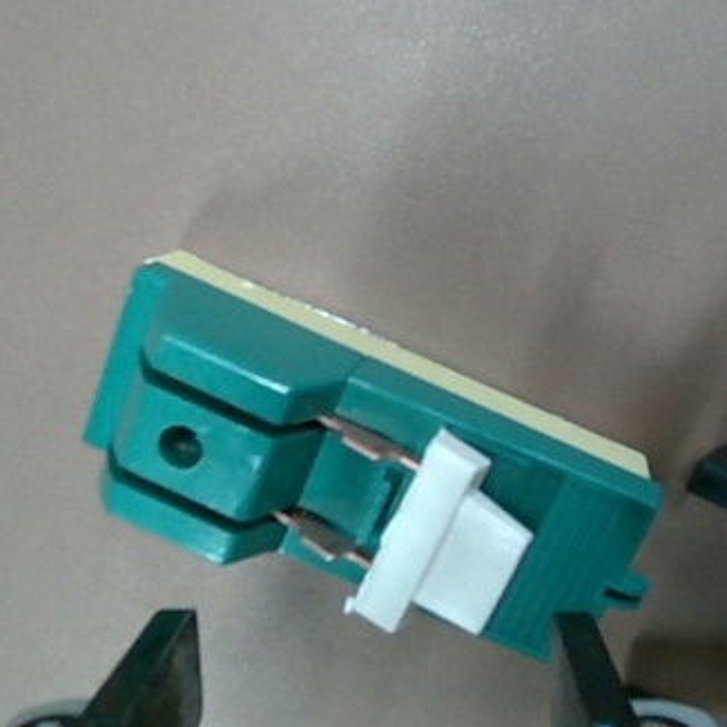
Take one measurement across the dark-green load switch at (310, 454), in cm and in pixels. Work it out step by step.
Real span ~ 12.2 cm
Edges: (105, 366), (641, 598)
Span in the image = sqrt((641 - 105)**2 + (598 - 366)**2) = 584 px
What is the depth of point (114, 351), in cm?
18.2
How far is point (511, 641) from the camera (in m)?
0.18
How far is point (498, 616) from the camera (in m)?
0.18
